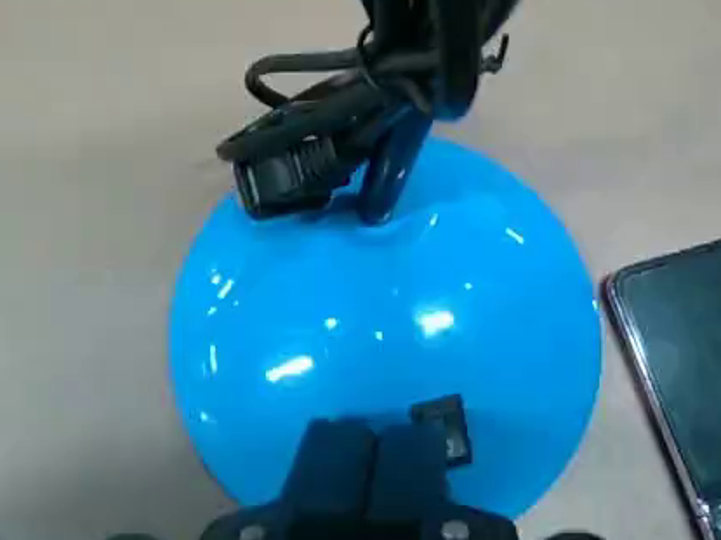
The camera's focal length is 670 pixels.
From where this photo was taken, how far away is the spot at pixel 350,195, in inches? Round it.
8 inches

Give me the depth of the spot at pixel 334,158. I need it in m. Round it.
0.17 meters

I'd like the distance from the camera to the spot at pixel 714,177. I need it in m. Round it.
0.25 meters

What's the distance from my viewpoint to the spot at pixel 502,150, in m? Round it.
0.25 meters

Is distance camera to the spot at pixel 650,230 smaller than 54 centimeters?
Yes

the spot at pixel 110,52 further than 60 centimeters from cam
No

